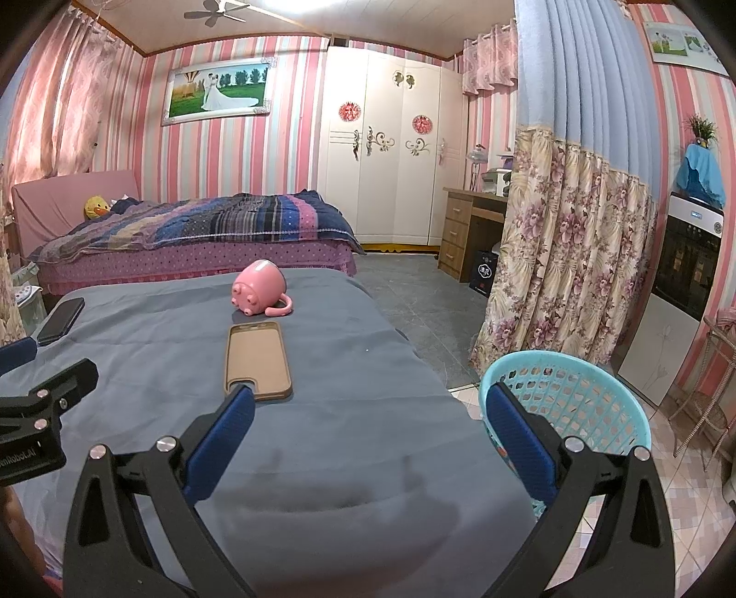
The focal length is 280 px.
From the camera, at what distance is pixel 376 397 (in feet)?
0.94

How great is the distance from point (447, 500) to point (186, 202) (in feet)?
10.06

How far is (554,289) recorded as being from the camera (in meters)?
0.83

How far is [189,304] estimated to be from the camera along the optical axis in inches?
16.91

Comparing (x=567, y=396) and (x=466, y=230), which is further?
(x=466, y=230)

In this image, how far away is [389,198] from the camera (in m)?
2.69

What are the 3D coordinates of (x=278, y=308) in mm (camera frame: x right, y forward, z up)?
(-149, 451, -11)

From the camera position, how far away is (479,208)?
190.7 centimetres

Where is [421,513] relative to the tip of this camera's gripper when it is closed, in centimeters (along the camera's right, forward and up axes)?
(3.9, 3.8, -12.2)

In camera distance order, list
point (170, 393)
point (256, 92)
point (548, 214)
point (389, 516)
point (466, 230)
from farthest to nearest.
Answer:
point (256, 92), point (466, 230), point (548, 214), point (170, 393), point (389, 516)

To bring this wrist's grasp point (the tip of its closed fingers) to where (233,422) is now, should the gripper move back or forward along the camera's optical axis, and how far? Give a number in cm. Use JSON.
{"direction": "back", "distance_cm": 4.3}

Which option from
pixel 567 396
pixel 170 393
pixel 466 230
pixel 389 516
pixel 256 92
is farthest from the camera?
pixel 256 92

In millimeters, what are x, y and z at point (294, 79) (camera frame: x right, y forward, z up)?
(-834, 2387, 2500)

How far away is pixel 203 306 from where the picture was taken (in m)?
0.43

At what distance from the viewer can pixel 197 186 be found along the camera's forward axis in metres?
2.60

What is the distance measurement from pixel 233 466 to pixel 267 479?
0.03m

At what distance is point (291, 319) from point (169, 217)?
1.43 m

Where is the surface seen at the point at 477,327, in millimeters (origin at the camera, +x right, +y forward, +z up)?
(614, 1521, -147)

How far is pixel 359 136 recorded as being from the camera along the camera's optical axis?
236.4 centimetres

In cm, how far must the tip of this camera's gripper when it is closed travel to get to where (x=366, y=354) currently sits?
22.8

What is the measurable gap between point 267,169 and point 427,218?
1.86m

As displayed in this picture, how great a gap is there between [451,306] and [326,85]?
2.27 m

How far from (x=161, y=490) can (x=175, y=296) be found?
493 mm

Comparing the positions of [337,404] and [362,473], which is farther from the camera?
[337,404]

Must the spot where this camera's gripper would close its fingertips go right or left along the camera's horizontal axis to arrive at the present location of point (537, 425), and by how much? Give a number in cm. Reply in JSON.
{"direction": "right", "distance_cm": 5.3}

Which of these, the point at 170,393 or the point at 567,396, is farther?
the point at 567,396

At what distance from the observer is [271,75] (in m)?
2.28
